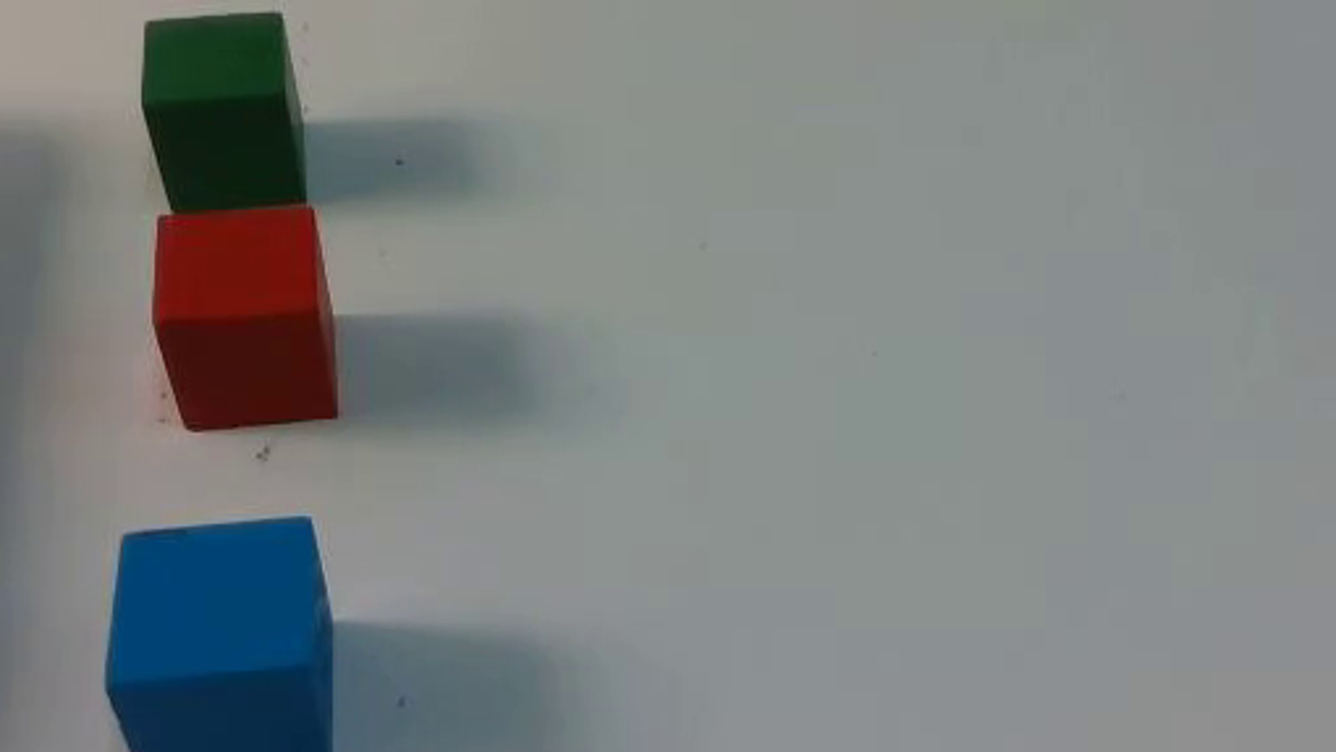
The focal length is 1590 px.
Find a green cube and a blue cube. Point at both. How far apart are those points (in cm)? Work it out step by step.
Green cube: at (221, 106), depth ~ 55.1 cm
Blue cube: at (221, 679), depth ~ 39.8 cm
Offset across the image ~ 18.1 cm
Depth offset = 55.1 - 39.8 = 15.3 cm
Distance = sqrt(offset across the image**2 + depth offset**2) = sqrt(18.1**2 + 15.3**2) = 23.7 cm
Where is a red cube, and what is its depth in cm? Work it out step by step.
Pixel: (244, 320)
Opposite edges: (233, 210), (252, 424)
Apparent size = sqrt((252 - 233)**2 + (424 - 210)**2) = 215 px
True size ~ 6.8 cm
Depth = focal length * true size / apparent size = 1590 * 6.8 / 215 = 50.3 cm
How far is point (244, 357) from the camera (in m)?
0.496
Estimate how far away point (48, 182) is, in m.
0.599
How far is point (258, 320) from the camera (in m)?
0.485
